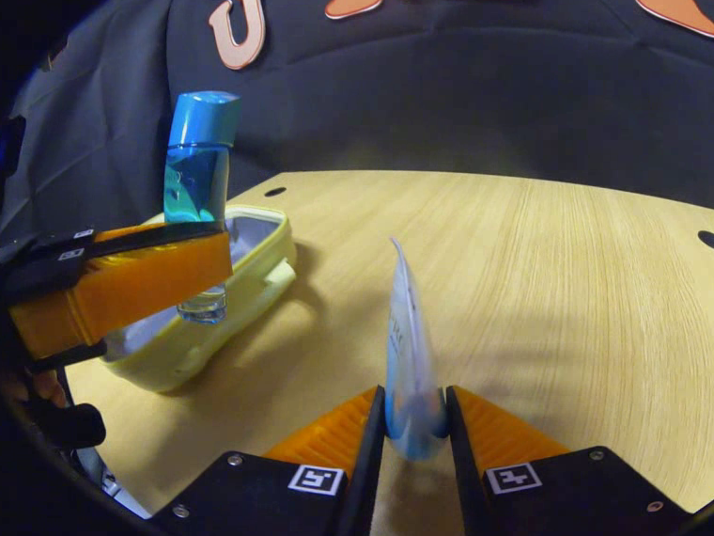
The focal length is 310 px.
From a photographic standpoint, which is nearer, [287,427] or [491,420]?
[491,420]

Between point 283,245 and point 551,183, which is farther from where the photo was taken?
point 551,183

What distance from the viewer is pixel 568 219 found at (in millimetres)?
323

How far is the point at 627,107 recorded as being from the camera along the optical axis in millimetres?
230

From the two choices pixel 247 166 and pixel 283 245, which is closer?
pixel 283 245

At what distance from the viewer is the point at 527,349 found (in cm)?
20.3

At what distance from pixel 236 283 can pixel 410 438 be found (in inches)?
8.62

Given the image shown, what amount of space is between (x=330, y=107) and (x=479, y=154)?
1.028 ft

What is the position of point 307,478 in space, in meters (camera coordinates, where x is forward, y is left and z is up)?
(0.066, 0.018, -0.068)

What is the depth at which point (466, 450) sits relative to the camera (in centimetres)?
8.2

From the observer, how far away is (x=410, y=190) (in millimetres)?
493

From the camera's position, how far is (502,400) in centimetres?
17.7

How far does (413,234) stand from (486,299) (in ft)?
0.50

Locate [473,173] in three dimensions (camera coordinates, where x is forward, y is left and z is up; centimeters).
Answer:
(49.4, -20.7, 19.6)

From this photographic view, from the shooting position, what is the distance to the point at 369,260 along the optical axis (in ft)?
1.17

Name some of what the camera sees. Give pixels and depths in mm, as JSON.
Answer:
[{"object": "open pale-yellow suitcase", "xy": [235, 323], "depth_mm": 277}, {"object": "light wooden table", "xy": [605, 291], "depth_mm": 218}, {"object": "pale blue tube", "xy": [408, 347], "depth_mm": 106}]

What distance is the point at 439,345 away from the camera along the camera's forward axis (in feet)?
0.77

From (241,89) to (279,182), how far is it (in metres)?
0.30
